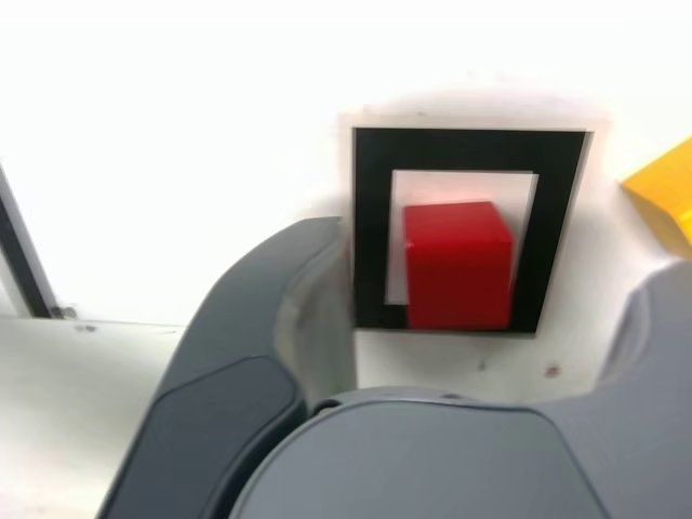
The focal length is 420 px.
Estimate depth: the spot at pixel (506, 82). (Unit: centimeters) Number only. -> 16.9
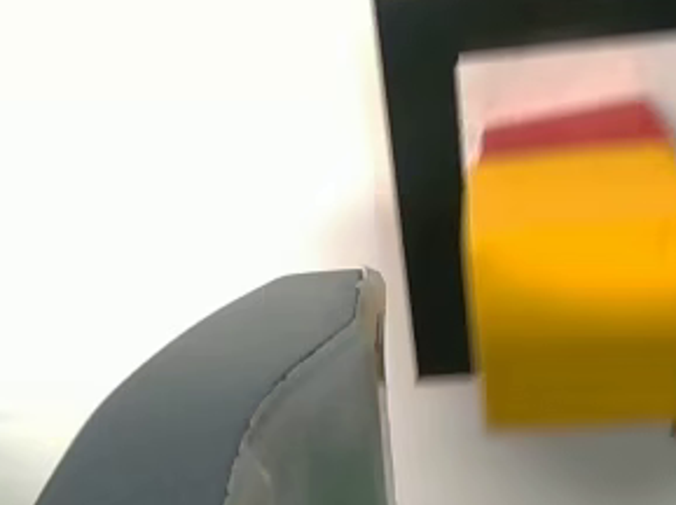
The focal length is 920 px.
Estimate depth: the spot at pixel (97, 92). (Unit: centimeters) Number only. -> 23.6
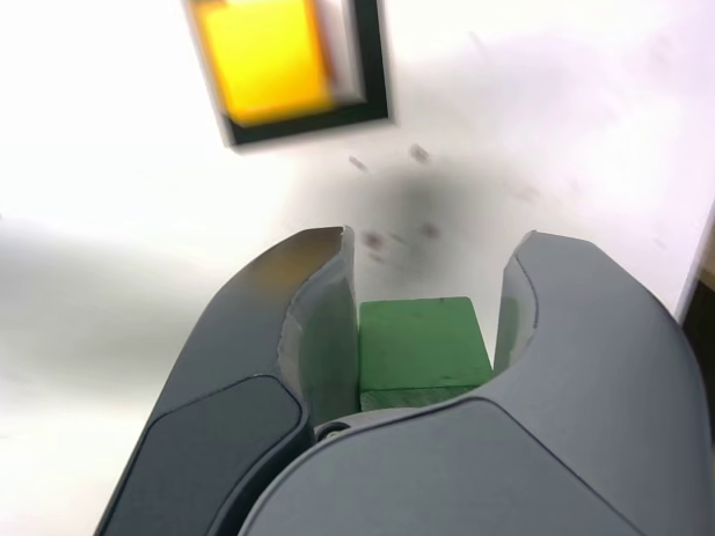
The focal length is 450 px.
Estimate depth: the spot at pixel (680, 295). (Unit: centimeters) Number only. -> 36.7
